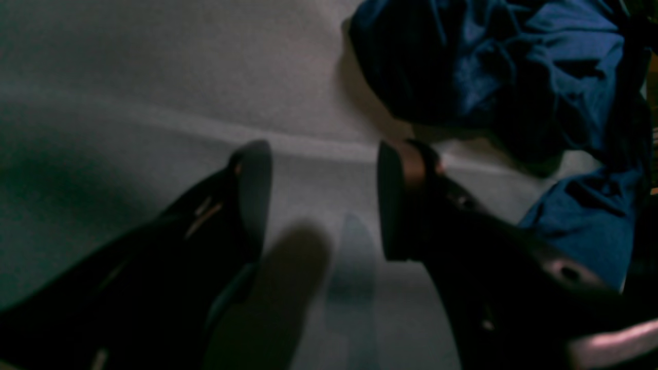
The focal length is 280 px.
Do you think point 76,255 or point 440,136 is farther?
point 440,136

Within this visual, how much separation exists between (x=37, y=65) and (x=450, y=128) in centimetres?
21.0

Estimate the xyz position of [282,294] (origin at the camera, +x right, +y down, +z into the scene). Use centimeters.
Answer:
(-2.2, 4.5, 11.9)

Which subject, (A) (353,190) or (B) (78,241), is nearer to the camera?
(B) (78,241)

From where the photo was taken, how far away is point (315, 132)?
0.145 m

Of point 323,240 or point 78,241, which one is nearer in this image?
point 78,241

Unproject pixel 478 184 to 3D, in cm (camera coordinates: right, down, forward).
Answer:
(10.3, -0.3, 19.9)

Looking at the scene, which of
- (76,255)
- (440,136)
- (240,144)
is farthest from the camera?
(440,136)

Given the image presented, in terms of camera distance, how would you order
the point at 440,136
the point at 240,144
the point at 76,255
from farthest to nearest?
the point at 440,136 → the point at 240,144 → the point at 76,255

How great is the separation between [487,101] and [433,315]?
0.437 ft

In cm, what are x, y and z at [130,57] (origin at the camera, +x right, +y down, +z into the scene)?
(-8.1, -5.2, 11.0)

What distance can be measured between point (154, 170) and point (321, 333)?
96mm

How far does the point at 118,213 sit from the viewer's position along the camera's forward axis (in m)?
0.098

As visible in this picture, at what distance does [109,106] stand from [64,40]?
29mm

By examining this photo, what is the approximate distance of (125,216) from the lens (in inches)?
3.87

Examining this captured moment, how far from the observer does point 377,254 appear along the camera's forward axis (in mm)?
146

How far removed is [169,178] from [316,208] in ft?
0.207

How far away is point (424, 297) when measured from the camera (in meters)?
0.154

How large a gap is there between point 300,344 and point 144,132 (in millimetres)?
106

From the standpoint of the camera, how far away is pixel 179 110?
115 millimetres

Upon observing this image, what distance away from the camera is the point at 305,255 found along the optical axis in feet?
0.419

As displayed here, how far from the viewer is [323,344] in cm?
12.1

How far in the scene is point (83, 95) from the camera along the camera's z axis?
3.92 inches
